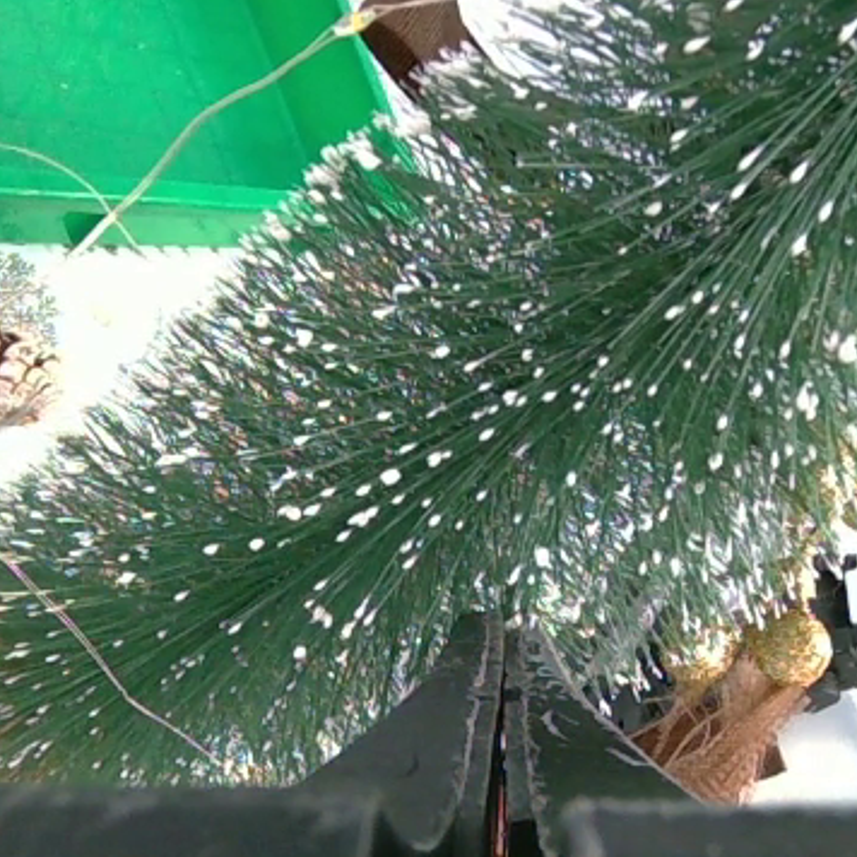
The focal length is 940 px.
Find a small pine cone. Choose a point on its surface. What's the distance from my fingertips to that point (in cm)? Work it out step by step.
Where the fingertips would meet: pixel (499, 634), depth ≈ 14.9 cm
Small pine cone: pixel (3, 364), depth ≈ 34.7 cm
Ahead = object depth - fingertip depth = 34.7 - 14.9 = 19.8 cm
Right of the fingertips ≈ -18.7 cm
Down from the fingertips ≈ -7.4 cm
Distance = √(ahead² + right² + down²) = √(19.8² + (-18.7)² + (-7.4)²) = 28.2 cm
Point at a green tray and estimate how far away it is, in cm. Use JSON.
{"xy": [78, 44], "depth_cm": 43.8}
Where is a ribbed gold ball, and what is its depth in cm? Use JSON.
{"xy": [788, 641], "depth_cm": 53.0}
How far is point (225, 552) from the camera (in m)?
0.18
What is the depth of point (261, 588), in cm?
18.2
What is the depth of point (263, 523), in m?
0.18
